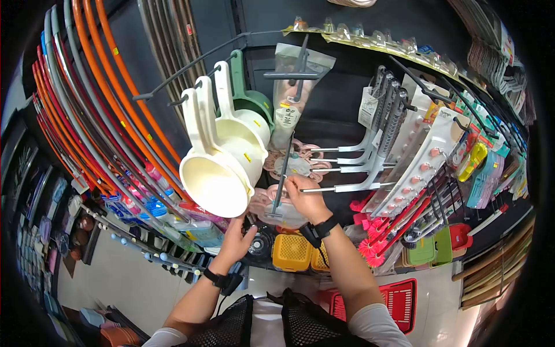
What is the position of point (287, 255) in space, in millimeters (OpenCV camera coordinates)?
(119, 584, 1048)

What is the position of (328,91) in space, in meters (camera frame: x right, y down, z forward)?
(0.191, -0.241, 0.520)

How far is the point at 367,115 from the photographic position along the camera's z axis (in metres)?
0.285

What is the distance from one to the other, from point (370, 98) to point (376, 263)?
2.501 feet

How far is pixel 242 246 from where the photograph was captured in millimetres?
419

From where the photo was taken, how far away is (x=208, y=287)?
32.6cm

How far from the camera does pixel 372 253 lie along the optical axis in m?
0.670

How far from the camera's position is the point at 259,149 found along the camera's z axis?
39.5cm

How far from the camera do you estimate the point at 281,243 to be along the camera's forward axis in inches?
42.10

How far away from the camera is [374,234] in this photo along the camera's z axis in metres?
0.727

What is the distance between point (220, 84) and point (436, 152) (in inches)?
17.23

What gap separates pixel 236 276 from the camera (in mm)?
398

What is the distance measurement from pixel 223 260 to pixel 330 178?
748mm

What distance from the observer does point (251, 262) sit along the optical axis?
3.682 feet

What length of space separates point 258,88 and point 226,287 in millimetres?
589

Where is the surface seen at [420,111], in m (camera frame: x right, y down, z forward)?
(0.325, -0.115, 0.267)

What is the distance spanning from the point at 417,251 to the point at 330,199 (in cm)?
78.3
